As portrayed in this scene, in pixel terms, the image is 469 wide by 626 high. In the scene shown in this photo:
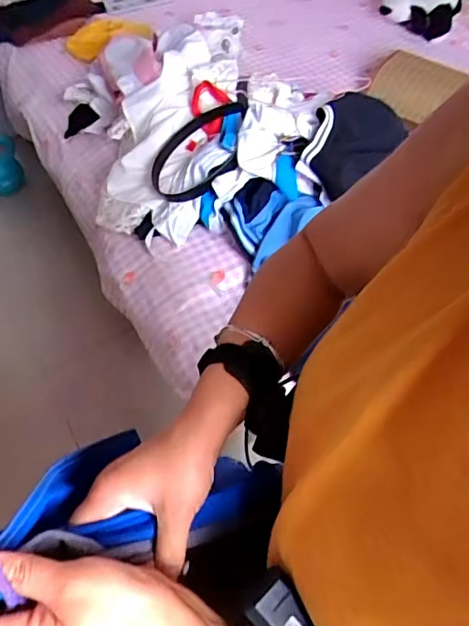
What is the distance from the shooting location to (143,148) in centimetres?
126.5

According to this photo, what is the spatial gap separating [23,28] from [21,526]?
1.768 meters

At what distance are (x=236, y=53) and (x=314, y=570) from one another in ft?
4.639

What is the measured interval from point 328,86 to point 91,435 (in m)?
1.373

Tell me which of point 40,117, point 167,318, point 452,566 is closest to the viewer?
point 452,566

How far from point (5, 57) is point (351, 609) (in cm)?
194.2

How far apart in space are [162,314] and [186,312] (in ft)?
0.176

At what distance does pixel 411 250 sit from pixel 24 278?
6.144 feet

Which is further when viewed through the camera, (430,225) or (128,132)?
(128,132)

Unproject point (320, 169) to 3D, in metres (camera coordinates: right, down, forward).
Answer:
(0.188, -0.313, 1.139)

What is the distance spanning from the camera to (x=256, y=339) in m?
0.412

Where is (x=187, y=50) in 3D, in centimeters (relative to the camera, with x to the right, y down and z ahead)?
(-11.0, -61.9, 123.5)

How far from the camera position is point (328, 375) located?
0.334m

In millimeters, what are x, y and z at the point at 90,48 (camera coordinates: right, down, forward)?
(-425, -785, 1555)

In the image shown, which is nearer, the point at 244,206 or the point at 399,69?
the point at 244,206

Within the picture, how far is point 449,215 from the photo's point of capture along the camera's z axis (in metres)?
0.268

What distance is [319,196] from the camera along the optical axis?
115.7cm

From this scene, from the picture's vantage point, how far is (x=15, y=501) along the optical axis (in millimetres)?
1620

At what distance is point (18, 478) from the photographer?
1662mm

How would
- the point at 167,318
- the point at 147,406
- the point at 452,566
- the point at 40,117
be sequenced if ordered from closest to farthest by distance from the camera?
the point at 452,566 < the point at 167,318 < the point at 40,117 < the point at 147,406

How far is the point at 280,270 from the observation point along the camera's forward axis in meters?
0.445

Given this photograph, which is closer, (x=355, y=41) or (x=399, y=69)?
(x=399, y=69)

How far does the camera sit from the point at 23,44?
1693 mm
